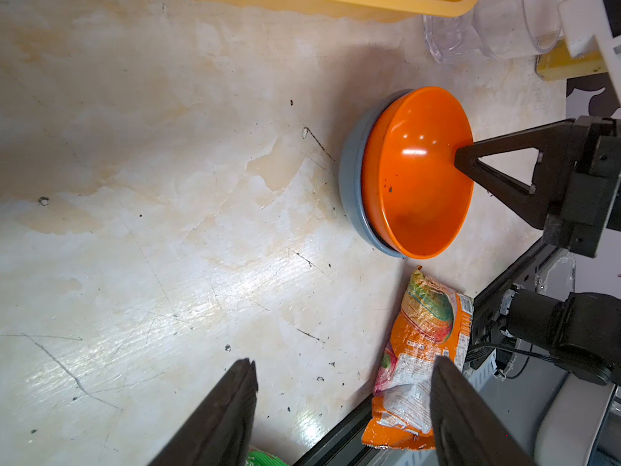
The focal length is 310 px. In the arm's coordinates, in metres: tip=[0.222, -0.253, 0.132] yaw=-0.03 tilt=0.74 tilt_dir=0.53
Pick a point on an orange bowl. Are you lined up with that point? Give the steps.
Orange bowl: pixel (415, 187)
Going straight down, the gripper lands at: (212, 273)
Error right in the picture ≈ 0.161 m
Error up in the picture ≈ 0.046 m
Picture right, in the arm's axes = (cos(yaw), sin(yaw)) = (cos(-0.03), sin(-0.03)) = (1.000, -0.030)
Picture up, in the arm's axes = (-sin(yaw), cos(yaw)) = (0.030, 1.000)
Move = error right × picture right + error up × picture up = 0.161 × (1.000, -0.030) + 0.046 × (0.030, 1.000) = (0.162, 0.041) m
Target = tip + move = (0.222, -0.253) + (0.162, 0.041) = (0.384, -0.212) m
Distance to move = √(0.162² + 0.041²) = 0.167 m
Lined up (within 0.02 m)? 0.167 ≥ 0.02, so no
